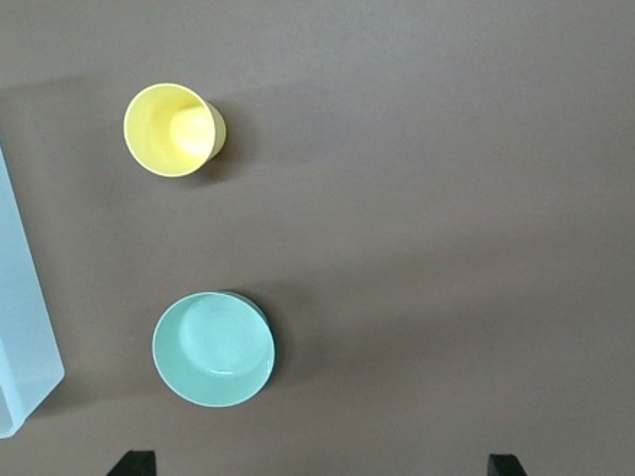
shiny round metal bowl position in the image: not in this picture
the spot at 246,235 camera distance: 58 cm
depth at the spot at 62,320: 61 cm
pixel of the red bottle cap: not found
bowl (x, y): 214,350
lens-to-cup at pixel 171,130 distance: 56 cm
